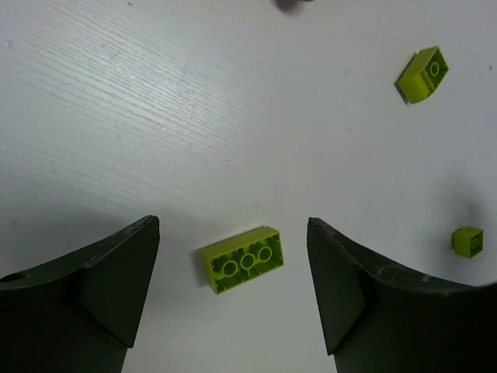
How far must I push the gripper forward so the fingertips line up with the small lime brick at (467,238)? About 0.122 m.
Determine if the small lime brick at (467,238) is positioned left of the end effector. No.
